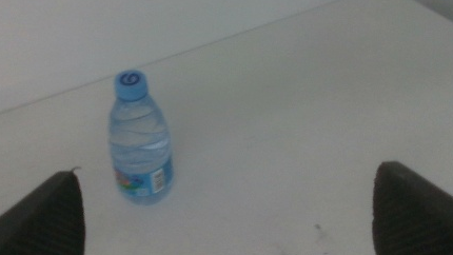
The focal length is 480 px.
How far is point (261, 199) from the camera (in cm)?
53.8
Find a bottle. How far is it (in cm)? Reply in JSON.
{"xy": [139, 128], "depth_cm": 46.6}
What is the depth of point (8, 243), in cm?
8.2
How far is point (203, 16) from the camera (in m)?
0.736
